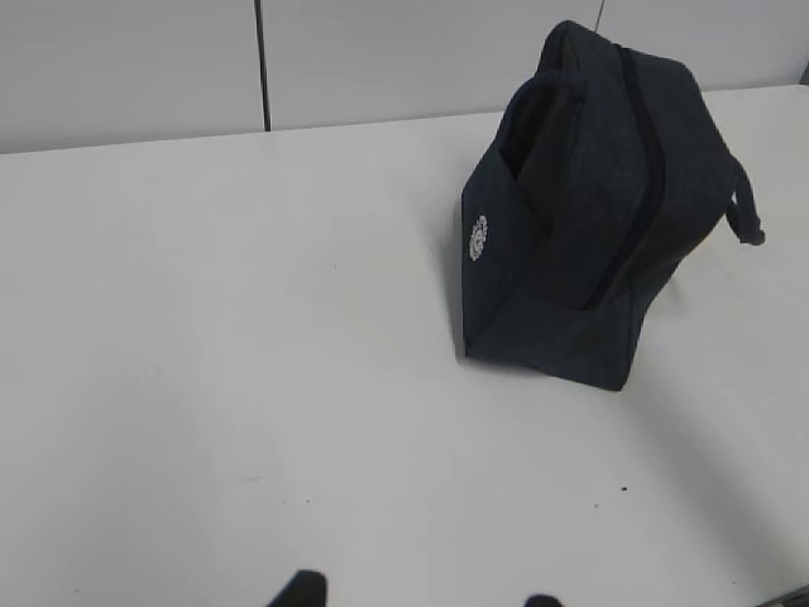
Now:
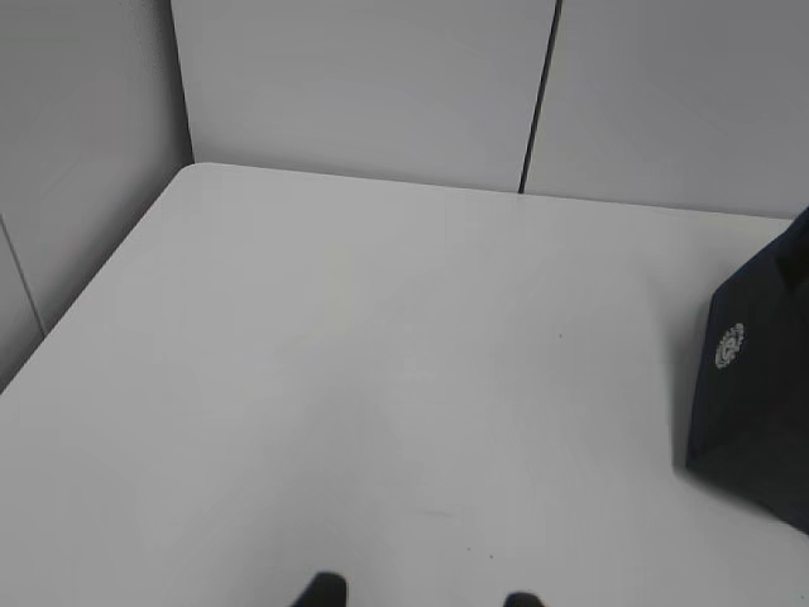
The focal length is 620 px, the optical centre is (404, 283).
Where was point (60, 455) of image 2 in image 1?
out of view
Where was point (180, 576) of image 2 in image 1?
out of view
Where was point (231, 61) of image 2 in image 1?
out of view
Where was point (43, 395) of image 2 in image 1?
out of view
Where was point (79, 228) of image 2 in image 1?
out of view
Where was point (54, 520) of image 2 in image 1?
out of view
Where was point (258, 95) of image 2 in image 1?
out of view
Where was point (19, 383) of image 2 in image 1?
out of view
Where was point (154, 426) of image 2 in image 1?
out of view
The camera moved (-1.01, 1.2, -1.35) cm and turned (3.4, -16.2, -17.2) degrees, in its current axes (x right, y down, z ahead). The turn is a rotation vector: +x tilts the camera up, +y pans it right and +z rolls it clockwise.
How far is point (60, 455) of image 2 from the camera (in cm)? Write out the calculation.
In image 1: out of view, so can't triangulate
Estimated depth ≈ 39.3 cm
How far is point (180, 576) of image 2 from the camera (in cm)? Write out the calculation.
In image 1: out of view, so can't triangulate
Estimated depth ≈ 34.3 cm
